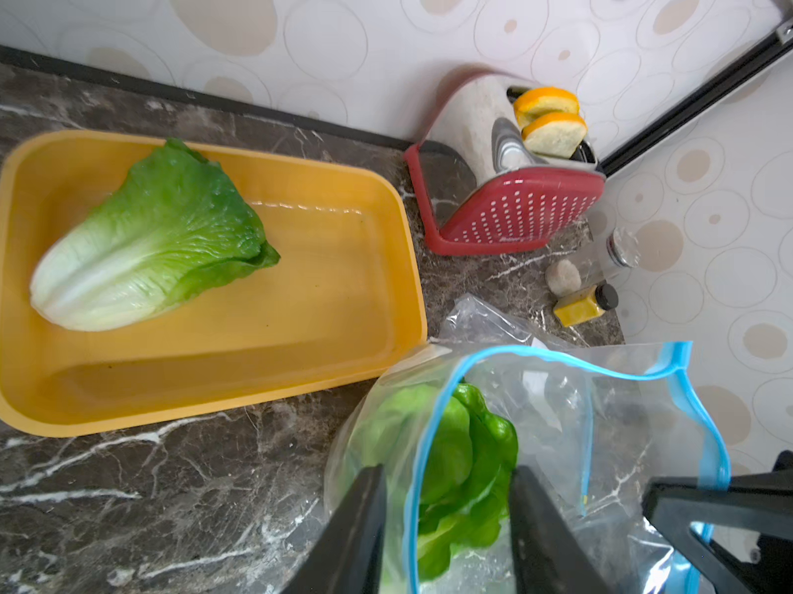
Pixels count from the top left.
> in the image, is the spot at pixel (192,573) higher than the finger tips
no
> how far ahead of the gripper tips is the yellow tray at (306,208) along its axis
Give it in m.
0.386 meters
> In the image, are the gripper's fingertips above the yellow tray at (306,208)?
no
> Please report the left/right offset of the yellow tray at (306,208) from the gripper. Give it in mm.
left: 185 millimeters
